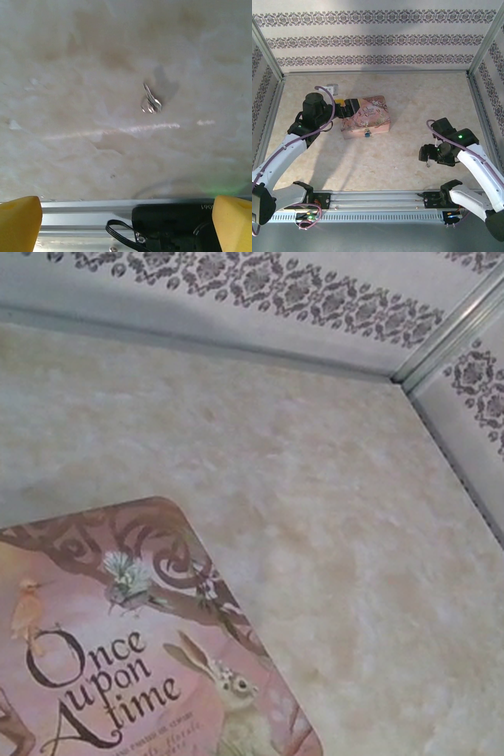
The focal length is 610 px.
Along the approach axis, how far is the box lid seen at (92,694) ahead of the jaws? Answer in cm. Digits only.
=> 13.9
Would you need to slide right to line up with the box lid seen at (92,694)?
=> no
